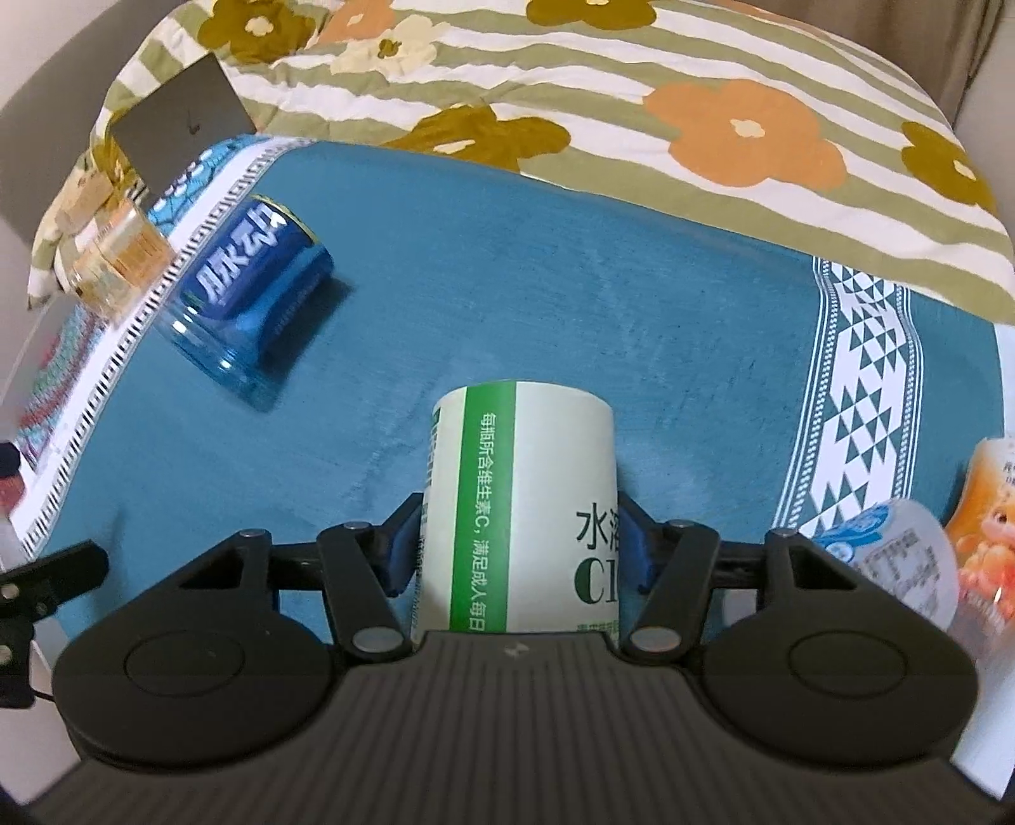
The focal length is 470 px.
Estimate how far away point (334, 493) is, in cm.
19.7
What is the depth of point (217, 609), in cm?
5.5
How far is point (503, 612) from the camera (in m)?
0.09
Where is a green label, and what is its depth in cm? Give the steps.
Location: (484, 471)
Opposite edges: (457, 504), (511, 507)
Apparent span = √((511 - 457)² + (507 - 504)²) = 54 px
Real span ≈ 1.2 cm
Depth = focal length · real span / apparent span = 470 · 1.2 / 54 = 10.4 cm
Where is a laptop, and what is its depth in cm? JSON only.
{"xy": [195, 110], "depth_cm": 55.9}
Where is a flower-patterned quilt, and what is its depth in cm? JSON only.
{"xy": [741, 118], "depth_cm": 51.7}
